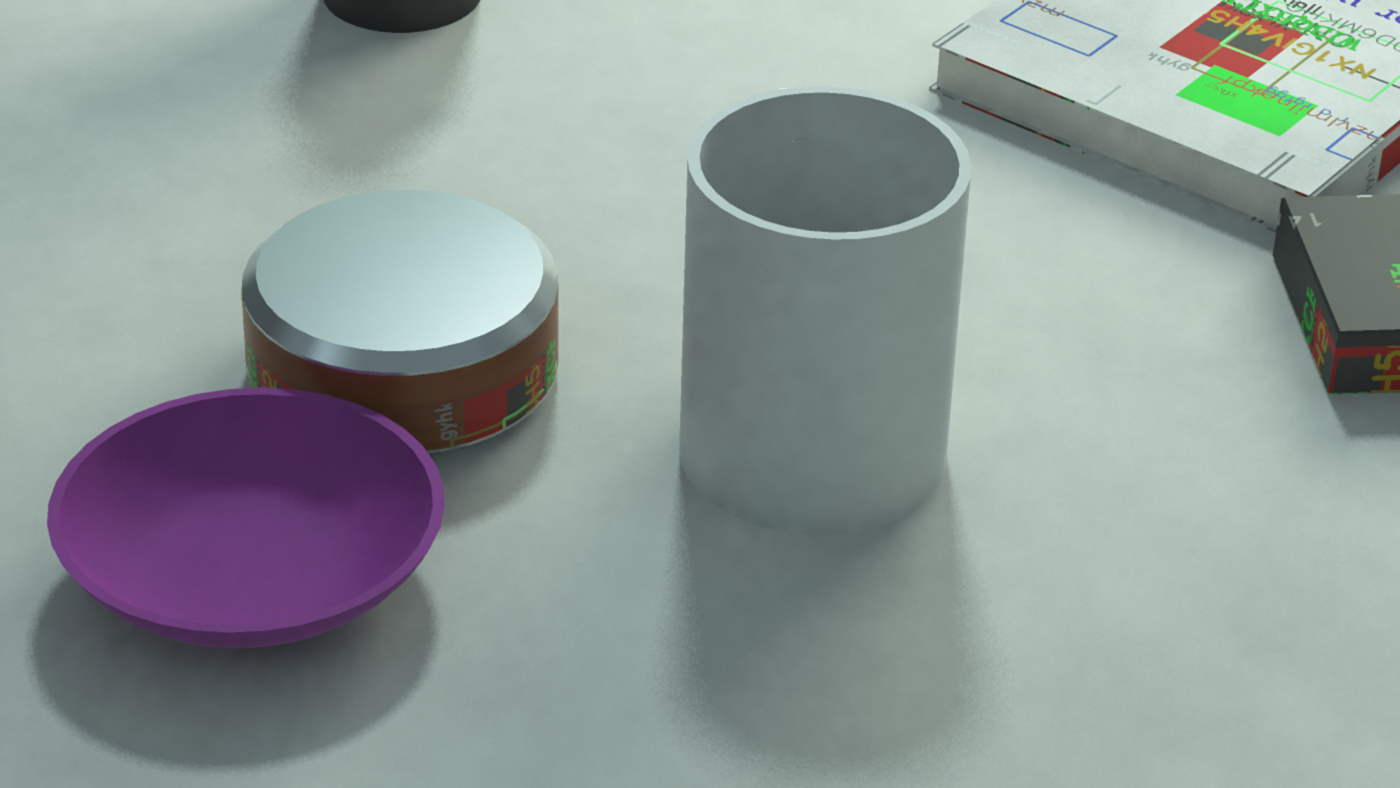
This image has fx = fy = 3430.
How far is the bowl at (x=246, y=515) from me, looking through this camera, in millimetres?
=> Somewhere near 882mm.
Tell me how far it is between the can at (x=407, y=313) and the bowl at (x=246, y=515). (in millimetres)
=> My estimate is 69mm.
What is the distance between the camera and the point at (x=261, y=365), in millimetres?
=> 911mm, roughly.
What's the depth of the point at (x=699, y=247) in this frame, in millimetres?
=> Roughly 860mm from the viewpoint.
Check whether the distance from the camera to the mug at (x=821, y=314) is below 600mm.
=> No
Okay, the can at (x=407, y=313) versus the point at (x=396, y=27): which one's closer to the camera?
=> It looks like the can at (x=407, y=313) is nearer.
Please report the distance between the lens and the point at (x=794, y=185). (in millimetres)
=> 905mm or so.
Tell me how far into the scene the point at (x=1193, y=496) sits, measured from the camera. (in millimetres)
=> Around 905mm.
